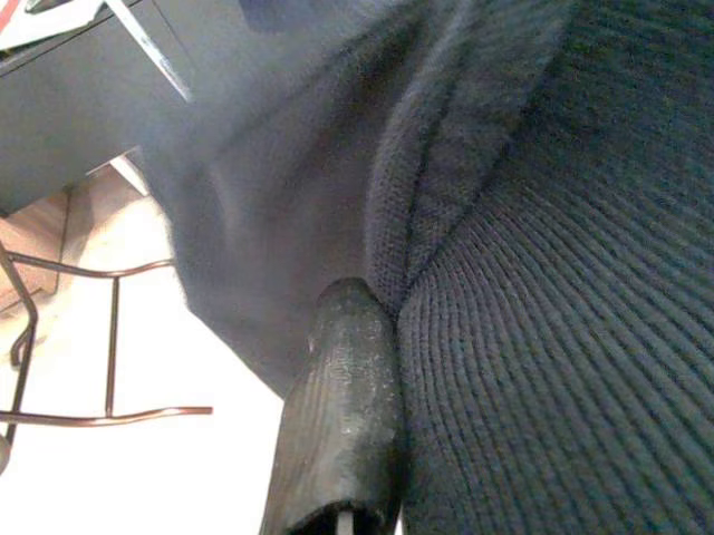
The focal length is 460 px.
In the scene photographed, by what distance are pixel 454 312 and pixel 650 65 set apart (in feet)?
0.146

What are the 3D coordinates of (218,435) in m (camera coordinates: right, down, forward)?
(-0.276, 0.328, 0.877)

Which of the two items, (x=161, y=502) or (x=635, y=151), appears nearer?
(x=635, y=151)

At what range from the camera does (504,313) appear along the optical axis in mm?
67

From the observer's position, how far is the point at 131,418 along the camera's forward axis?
0.837 m

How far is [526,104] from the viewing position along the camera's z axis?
0.071 meters

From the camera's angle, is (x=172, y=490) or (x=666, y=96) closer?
(x=666, y=96)

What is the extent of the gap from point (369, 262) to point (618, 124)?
4.6 cm

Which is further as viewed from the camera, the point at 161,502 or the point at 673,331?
the point at 161,502

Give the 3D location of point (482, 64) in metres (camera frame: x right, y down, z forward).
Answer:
(0.019, -0.031, 0.068)

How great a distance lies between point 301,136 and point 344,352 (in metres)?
0.045

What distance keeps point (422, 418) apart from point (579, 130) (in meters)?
0.049

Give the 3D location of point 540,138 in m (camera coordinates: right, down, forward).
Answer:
(0.029, -0.020, 0.071)

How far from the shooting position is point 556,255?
66 mm

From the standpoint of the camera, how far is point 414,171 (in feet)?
0.251

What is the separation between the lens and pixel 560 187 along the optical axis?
6.9cm

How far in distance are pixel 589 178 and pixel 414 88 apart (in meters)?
0.030

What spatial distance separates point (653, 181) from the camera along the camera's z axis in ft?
0.204

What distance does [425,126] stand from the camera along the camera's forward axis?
0.240ft

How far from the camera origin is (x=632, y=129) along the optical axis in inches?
2.51
